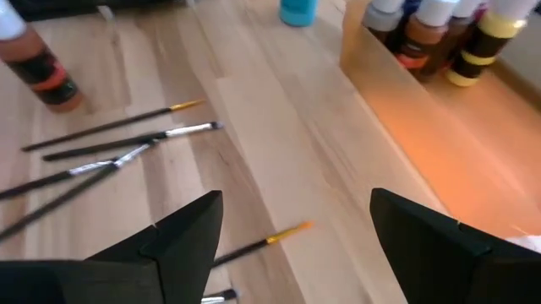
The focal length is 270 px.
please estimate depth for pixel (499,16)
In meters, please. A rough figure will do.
about 0.25 m
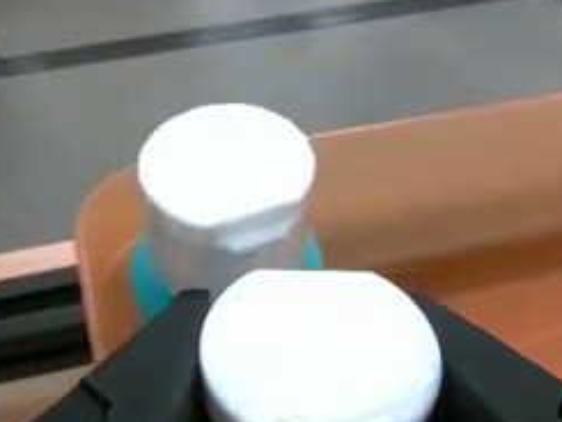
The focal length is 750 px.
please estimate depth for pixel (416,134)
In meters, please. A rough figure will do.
about 0.18 m
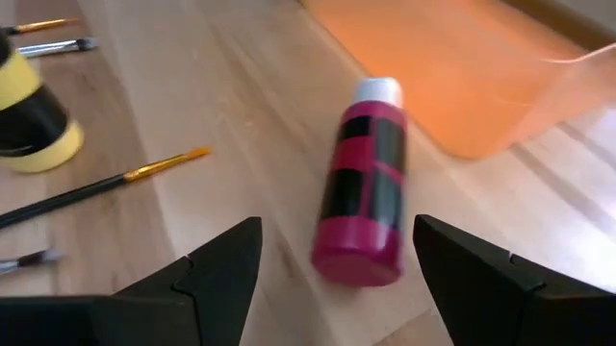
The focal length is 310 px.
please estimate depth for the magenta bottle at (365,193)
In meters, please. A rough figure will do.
about 0.11 m
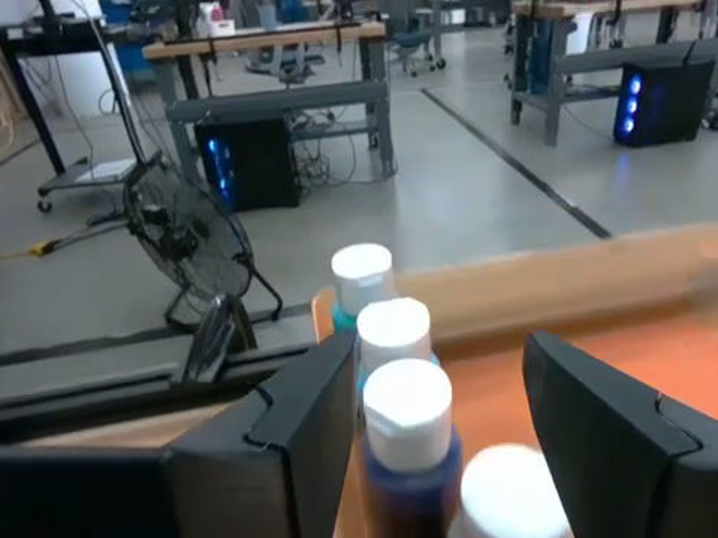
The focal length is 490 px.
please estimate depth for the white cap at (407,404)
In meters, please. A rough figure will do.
about 0.14 m
